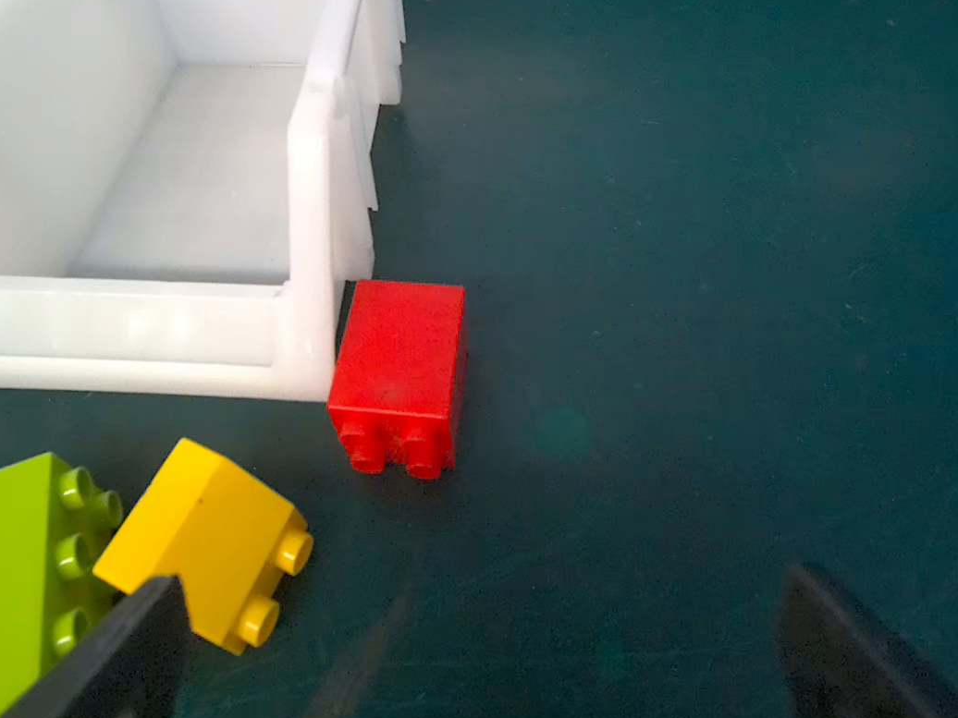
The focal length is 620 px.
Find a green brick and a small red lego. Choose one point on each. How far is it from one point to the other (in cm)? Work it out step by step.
Green brick: at (40, 522), depth ≈ 14.7 cm
Small red lego: at (403, 357), depth ≈ 16.6 cm
Difference in the image plane ≈ 9.1 cm
Depth difference = 16.6 - 14.7 = 1.9 cm
Distance = sqrt(difference in the image plane^2 + depth difference^2) = sqrt(9.1^2 + 1.9^2) = 9.3 cm
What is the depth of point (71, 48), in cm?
22.3
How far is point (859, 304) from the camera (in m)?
0.213
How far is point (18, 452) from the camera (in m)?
0.190
